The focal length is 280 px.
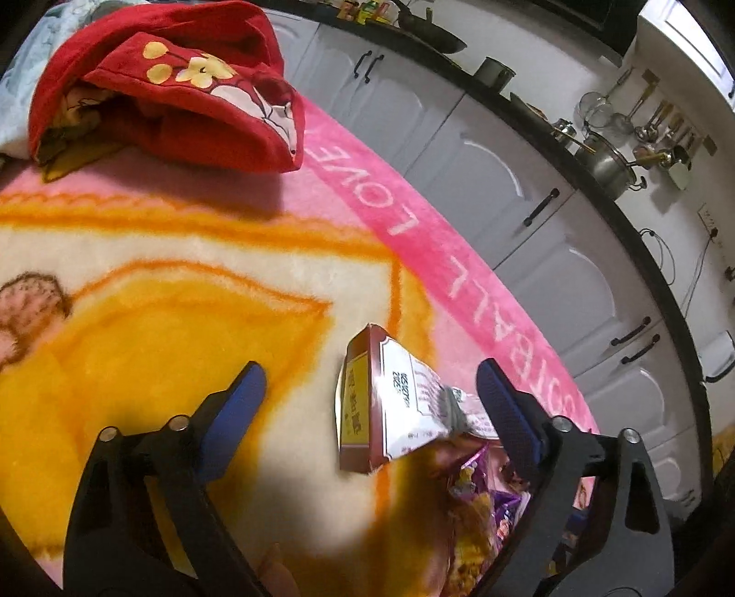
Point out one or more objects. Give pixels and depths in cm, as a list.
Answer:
- red cloth (174,87): 8.5 cm
- torn box wrapper (391,404): 9.7 cm

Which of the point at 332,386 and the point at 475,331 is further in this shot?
the point at 475,331

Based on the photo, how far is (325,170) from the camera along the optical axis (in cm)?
22.9

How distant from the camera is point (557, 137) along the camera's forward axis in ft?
2.502

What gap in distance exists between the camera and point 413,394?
10.2cm

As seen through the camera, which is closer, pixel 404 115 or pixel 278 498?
pixel 278 498

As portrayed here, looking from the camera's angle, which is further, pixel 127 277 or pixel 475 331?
pixel 475 331

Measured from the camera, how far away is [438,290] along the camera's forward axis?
0.674ft

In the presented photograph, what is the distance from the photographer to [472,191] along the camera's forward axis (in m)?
0.691

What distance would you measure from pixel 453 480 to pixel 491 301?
0.567 feet

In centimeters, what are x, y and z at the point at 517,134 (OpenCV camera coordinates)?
(37.4, -39.1, 55.0)

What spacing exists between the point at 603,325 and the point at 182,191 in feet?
2.659

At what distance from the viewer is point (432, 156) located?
74.3 cm

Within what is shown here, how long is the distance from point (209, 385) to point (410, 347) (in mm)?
109

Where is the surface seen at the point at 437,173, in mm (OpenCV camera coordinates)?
(201, -343, 752)

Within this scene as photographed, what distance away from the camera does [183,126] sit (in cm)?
12.1

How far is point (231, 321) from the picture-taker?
0.117m

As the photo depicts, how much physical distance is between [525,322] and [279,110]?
0.277m
